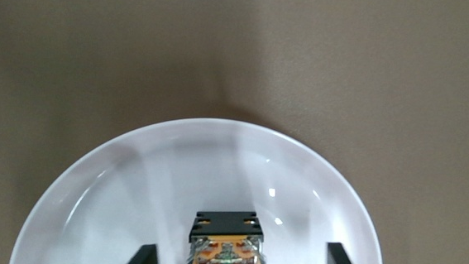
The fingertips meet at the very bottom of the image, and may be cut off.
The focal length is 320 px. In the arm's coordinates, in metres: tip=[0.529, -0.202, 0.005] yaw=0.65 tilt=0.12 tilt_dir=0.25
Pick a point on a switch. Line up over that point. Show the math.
Switch: pixel (224, 262)
Going straight down, the gripper lands at: (242, 251)
Error right in the picture ≈ -0.009 m
Error up in the picture ≈ 0.005 m (as if seen from straight overhead; perspective puts the point's pixel below the landing spot)
Picture right, in the arm's axes = (cos(yaw), sin(yaw)) = (cos(0.65), sin(0.65)) = (0.796, 0.605)
Picture up, in the arm's axes = (-sin(yaw), cos(yaw)) = (-0.605, 0.796)
Move = error right * picture right + error up * picture up = -0.009 * (0.796, 0.605) + 0.005 * (-0.605, 0.796) = (-0.010, -0.001) m
Goal = tip + move = (0.529, -0.202) + (-0.010, -0.001) = (0.519, -0.203) m
Length of the move = sqrt((-0.010)^2 + (-0.001)^2) = 0.010 m
Lined up before moving (within 0.02 m)? 0.010 < 0.02, so yes
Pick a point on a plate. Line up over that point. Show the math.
Plate: pixel (121, 163)
Going straight down, the gripper lands at: (242, 251)
Error right in the picture ≈ -0.058 m
Error up in the picture ≈ 0.048 m
Picture right, in the arm's axes = (cos(yaw), sin(yaw)) = (cos(0.65), sin(0.65)) = (0.796, 0.605)
Picture up, in the arm's axes = (-sin(yaw), cos(yaw)) = (-0.605, 0.796)
Move = error right * picture right + error up * picture up = -0.058 * (0.796, 0.605) + 0.048 * (-0.605, 0.796) = (-0.075, 0.003) m
Goal = tip + move = (0.529, -0.202) + (-0.075, 0.003) = (0.454, -0.199) m
Length of the move = sqrt((-0.075)^2 + 0.003^2) = 0.075 m
Lined up before moving (within 0.02 m)? 0.075 >= 0.02, so no
